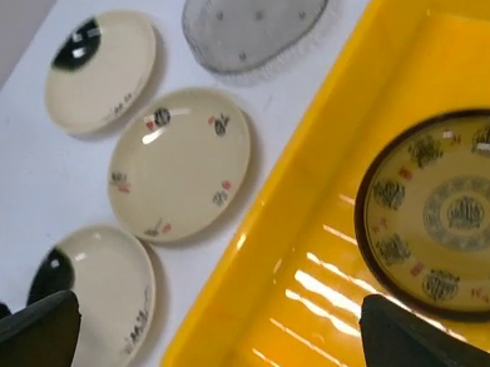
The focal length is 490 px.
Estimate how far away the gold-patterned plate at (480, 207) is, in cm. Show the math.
Physical span ≈ 14.6 cm
Opposite edges: (479, 109), (479, 320)
Span in pixels = 320 - 109 = 211 px
Distance = focal length * physical span / span in pixels = 490 * 14.6 / 211 = 33.9 cm
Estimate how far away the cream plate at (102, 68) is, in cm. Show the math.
Physical span ≈ 15.3 cm
Opposite edges: (60, 125), (141, 14)
Span in pixels = sqrt((141 - 60)^2 + (125 - 14)^2) = 137 px
Distance = focal length * physical span / span in pixels = 490 * 15.3 / 137 = 54.7 cm
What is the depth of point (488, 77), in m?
0.362
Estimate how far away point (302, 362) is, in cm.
36.4
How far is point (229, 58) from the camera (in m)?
0.471
